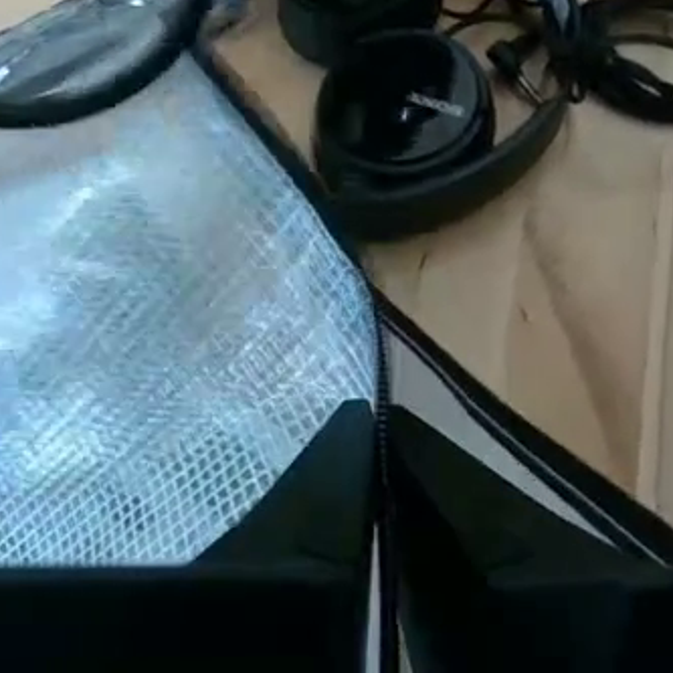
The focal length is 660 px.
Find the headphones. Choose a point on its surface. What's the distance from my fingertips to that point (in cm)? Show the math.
Where the fingertips would meet: pixel (375, 429), depth ≈ 11.0 cm
Headphones: pixel (415, 166), depth ≈ 24.6 cm
Ahead = object depth - fingertip depth = 24.6 - 11.0 = 13.6 cm
Right of the fingertips ≈ 2.8 cm
Down from the fingertips ≈ -7.5 cm
Straight-line distance = √(ahead² + right² + down²) = √(13.6² + 2.8² + (-7.5)²) = 15.8 cm
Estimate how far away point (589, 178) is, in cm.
25.0
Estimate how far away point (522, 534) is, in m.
0.06
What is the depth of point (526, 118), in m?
0.26
